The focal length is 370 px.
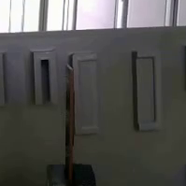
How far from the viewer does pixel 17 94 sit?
267 millimetres

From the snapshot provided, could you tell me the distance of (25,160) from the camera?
0.28 meters

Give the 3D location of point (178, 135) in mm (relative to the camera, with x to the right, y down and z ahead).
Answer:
(64, 32, 299)

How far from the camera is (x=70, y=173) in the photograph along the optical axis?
0.15 meters

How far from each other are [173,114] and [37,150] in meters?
0.11

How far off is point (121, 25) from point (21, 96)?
94 mm

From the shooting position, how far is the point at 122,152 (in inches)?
11.45

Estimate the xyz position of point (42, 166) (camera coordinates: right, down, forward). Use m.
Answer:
(-0.038, 0.055, 0.279)

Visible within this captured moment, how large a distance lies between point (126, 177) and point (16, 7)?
154 mm

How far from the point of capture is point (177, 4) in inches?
11.52

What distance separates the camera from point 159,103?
285 millimetres

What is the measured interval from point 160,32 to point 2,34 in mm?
118

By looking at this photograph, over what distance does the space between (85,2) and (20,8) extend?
0.163ft

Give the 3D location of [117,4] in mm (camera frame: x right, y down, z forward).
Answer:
(18, -68, 284)

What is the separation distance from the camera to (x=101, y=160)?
11.34 inches

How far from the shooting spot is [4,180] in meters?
0.27

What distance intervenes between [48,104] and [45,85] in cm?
1.5

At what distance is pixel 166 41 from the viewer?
28.7 cm
